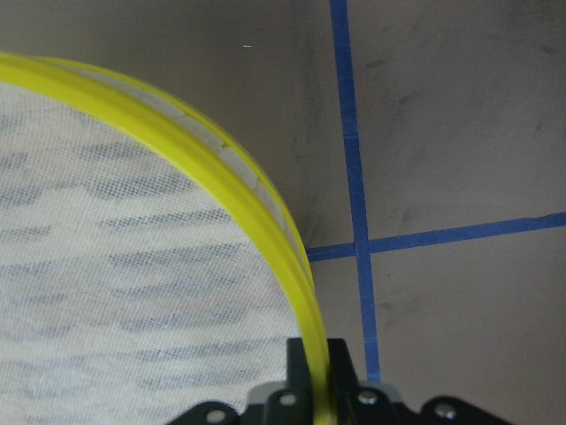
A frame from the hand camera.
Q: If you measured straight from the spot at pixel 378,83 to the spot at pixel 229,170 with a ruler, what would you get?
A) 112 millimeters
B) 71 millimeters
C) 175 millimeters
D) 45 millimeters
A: C
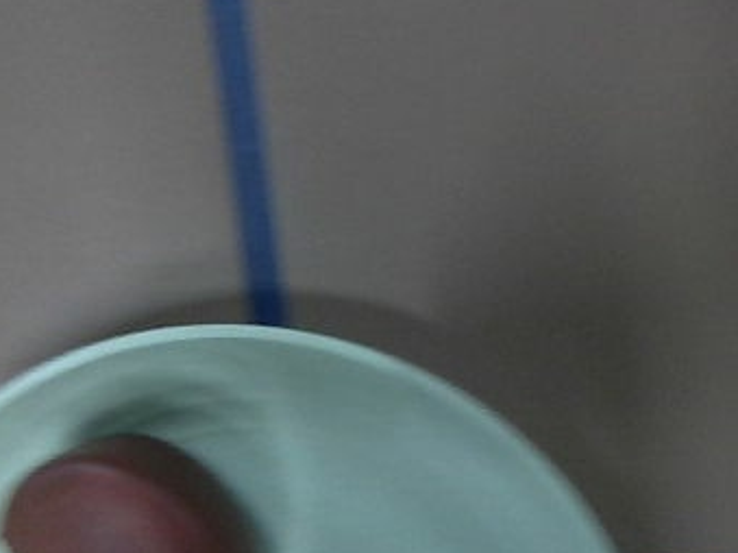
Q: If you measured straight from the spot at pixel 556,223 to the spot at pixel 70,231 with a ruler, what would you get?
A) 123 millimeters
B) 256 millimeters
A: A
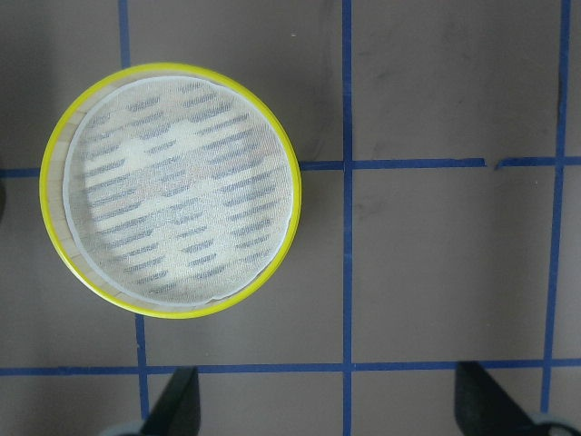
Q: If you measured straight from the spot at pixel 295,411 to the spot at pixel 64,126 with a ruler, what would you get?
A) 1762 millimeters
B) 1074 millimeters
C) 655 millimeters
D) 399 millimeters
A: D
